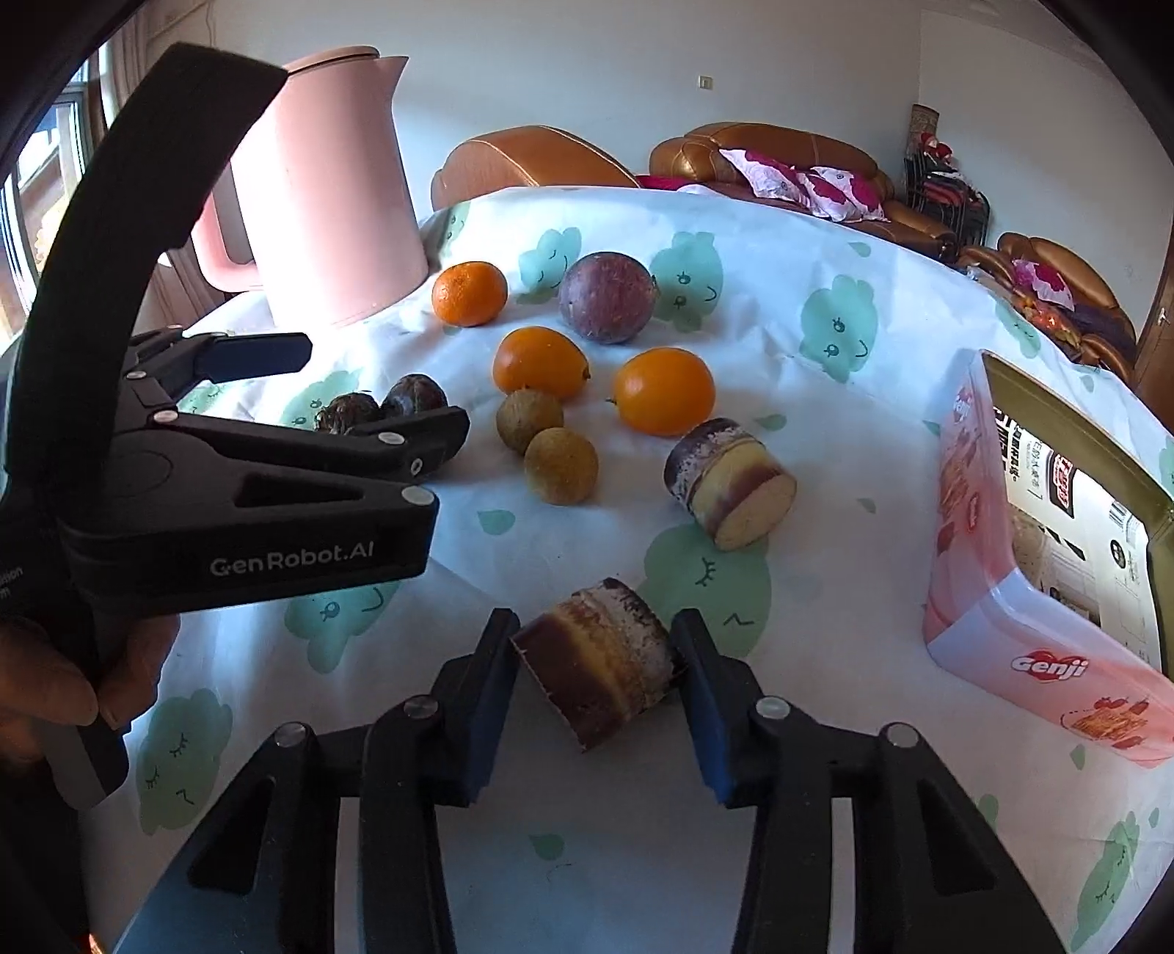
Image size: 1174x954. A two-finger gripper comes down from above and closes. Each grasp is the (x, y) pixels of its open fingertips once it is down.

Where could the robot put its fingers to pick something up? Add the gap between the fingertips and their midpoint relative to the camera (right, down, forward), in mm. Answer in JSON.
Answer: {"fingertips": [[633, 473], [816, 528]], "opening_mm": 66, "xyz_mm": [44, -2, 146]}

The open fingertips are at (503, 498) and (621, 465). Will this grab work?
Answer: Yes

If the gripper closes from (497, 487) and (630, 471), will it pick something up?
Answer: Yes

